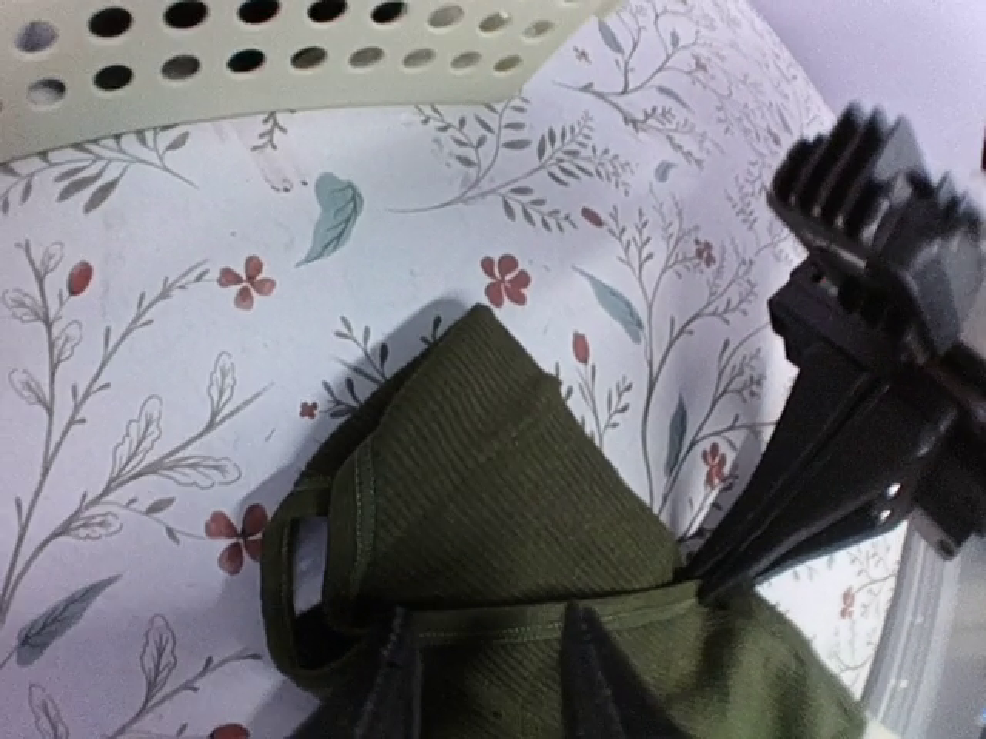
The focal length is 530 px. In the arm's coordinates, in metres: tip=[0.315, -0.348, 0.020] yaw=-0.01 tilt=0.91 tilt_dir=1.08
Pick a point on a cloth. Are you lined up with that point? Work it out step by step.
Cloth: pixel (478, 511)
Where the gripper would land, going straight down: (475, 623)
Offset right in the image ≈ 0.001 m
Offset up in the image ≈ 0.023 m
Image right, in the arm's axes = (cos(yaw), sin(yaw)) = (cos(-0.01), sin(-0.01)) = (1.000, -0.010)
Image up, in the arm's axes = (-sin(yaw), cos(yaw)) = (0.010, 1.000)
Move = offset right * image right + offset up * image up = 0.001 * (1.000, -0.010) + 0.023 * (0.010, 1.000) = (0.001, 0.023) m
Goal = tip + move = (0.315, -0.348) + (0.001, 0.023) = (0.316, -0.325) m
Distance to move = sqrt(0.001^2 + 0.023^2) = 0.023 m
Lined up (within 0.02 m)? 0.023 >= 0.02, so no
